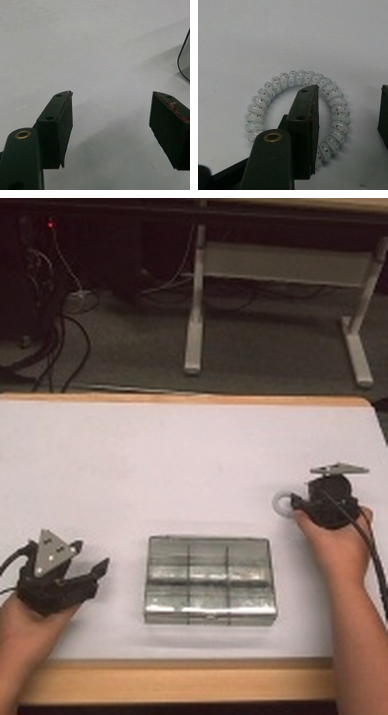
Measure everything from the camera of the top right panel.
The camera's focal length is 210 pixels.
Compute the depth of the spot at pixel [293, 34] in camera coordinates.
14.1 cm
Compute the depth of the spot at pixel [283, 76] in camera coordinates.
12.2 cm
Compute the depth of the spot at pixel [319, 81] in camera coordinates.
11.8 cm
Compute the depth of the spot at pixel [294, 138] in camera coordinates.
7.3 cm
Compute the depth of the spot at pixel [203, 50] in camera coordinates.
14.5 cm
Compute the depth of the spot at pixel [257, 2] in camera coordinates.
15.9 cm
